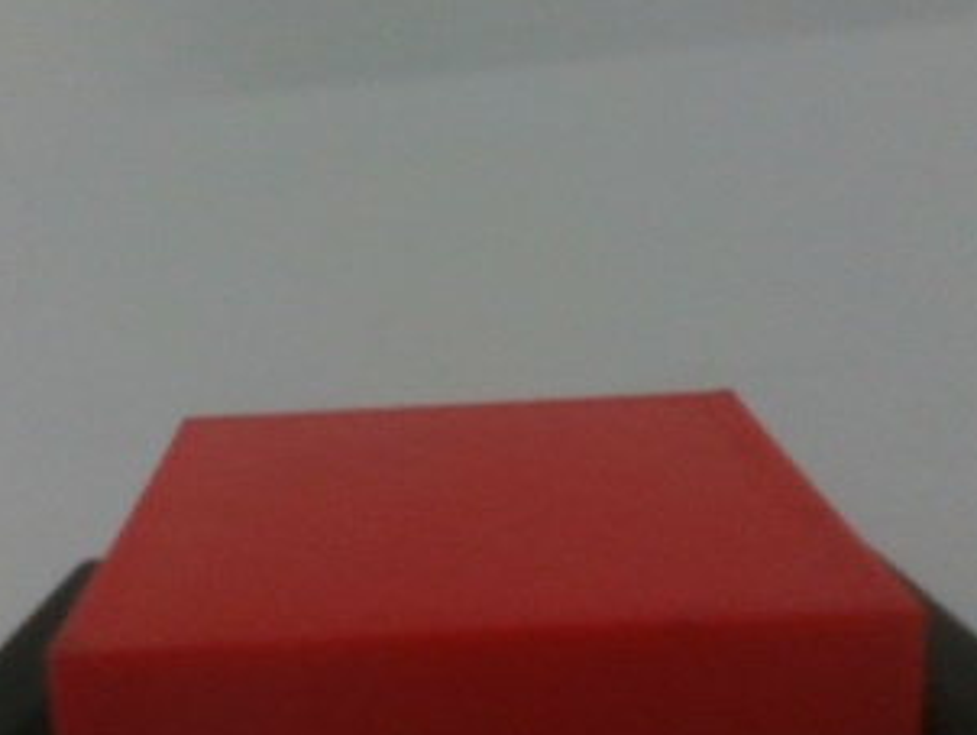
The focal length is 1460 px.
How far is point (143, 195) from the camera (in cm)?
22.7
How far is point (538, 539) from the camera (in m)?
0.12
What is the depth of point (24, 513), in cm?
22.9
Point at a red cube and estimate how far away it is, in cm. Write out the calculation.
Position in the image: (477, 636)
Edges: (59, 633), (920, 633)
Apparent size = 920 − 59 = 861 px
Actual size ≈ 5.8 cm
Depth = focal length × actual size / apparent size = 1460 × 5.8 / 861 = 9.8 cm
